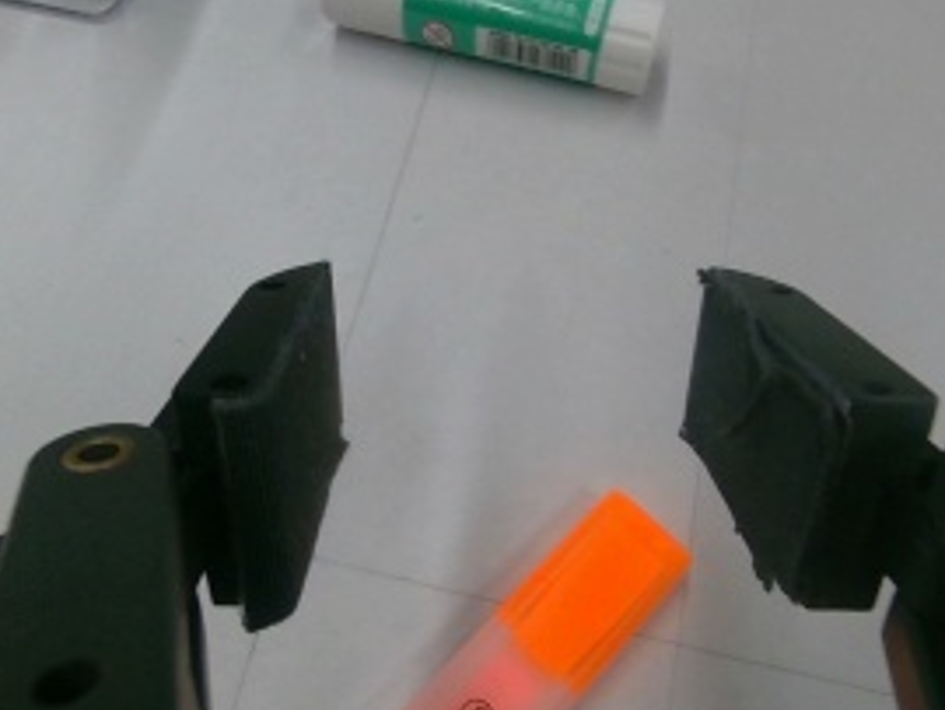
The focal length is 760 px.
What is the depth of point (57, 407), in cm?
19.0
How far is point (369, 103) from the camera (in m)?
0.221
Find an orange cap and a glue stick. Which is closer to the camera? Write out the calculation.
Orange cap: pixel (607, 578), depth ≈ 16.1 cm
Glue stick: pixel (554, 26), depth ≈ 20.3 cm
Depths: 16.1 < 20.3
Closer: orange cap
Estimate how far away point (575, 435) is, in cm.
18.5
